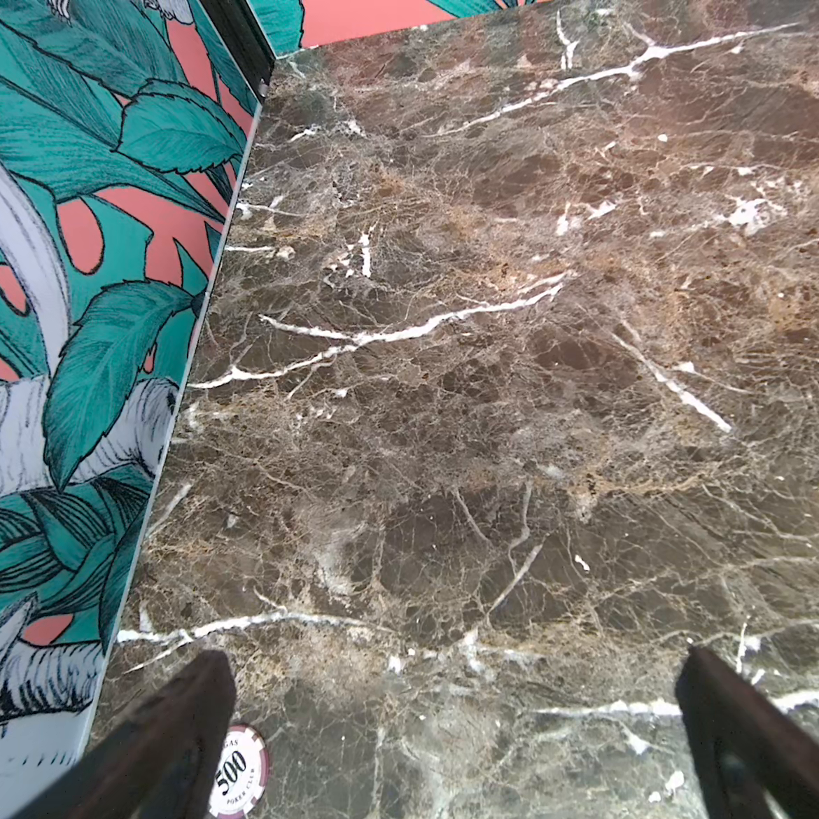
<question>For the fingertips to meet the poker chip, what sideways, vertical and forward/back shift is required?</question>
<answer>11.3 cm to the left, then 18.8 cm down, then 8.1 cm forward</answer>
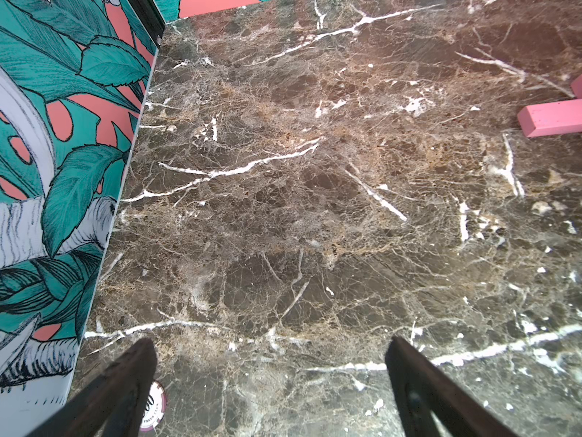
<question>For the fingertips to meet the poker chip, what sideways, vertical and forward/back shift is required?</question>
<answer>11.5 cm to the left, then 18.8 cm down, then 7.5 cm forward</answer>
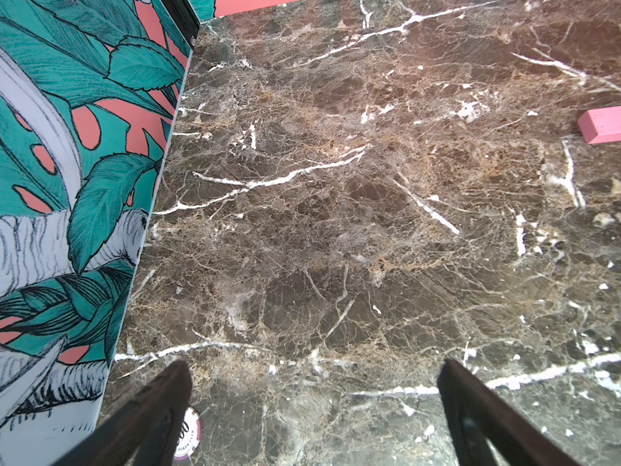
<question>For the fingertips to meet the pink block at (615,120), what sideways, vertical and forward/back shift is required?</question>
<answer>29.3 cm to the right, then 6.0 cm up, then 20.4 cm forward</answer>
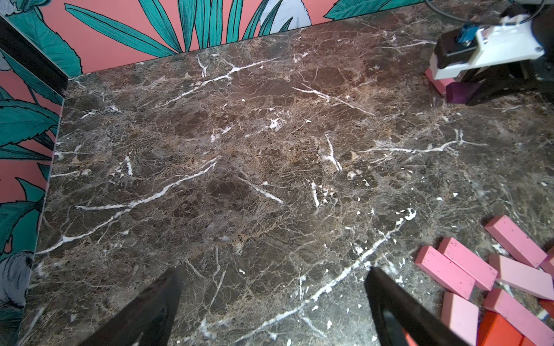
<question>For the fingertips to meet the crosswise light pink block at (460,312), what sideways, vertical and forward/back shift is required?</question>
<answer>22.8 cm to the right, then 16.5 cm down, then 7.2 cm forward</answer>
